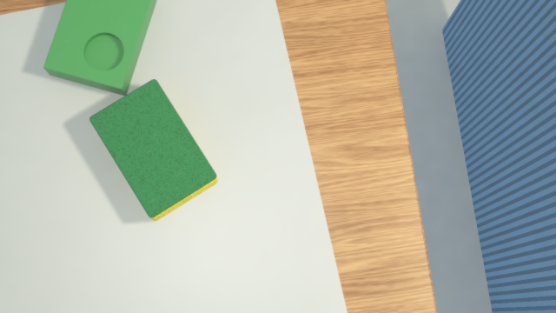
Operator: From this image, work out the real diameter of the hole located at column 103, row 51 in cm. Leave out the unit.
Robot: 3.8
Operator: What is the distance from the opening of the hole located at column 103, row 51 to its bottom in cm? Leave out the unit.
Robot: 0.7
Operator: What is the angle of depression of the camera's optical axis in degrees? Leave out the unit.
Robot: 79
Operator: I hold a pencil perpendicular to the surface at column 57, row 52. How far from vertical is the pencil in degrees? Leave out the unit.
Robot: 0
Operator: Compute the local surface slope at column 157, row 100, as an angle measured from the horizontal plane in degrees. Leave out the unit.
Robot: 0
